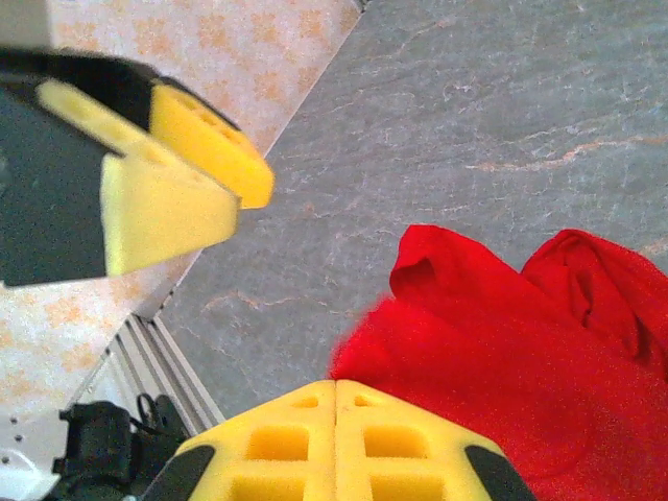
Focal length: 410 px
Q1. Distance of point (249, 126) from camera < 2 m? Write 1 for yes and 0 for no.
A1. 1

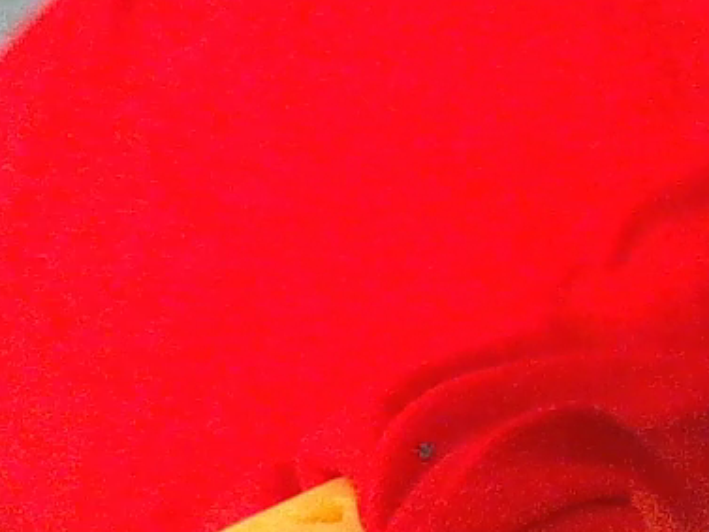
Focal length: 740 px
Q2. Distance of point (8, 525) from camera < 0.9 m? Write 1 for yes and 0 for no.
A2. 1

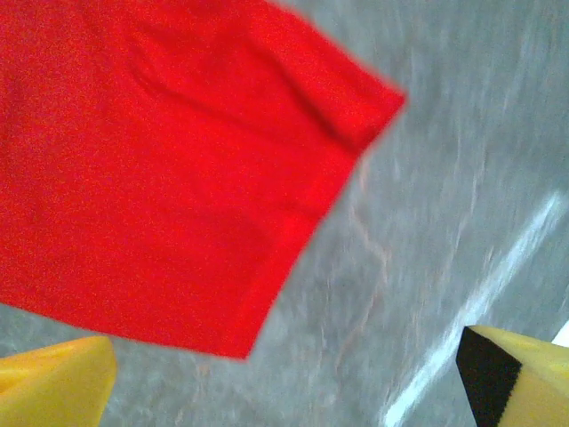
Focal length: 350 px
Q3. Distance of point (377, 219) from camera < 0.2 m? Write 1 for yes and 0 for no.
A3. 0

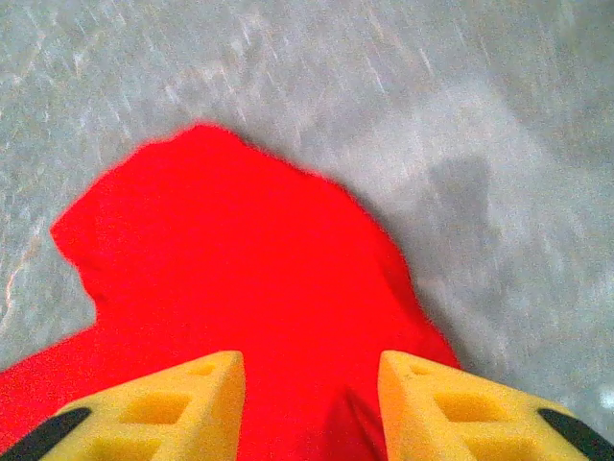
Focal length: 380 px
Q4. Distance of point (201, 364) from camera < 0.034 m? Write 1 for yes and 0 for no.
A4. 0

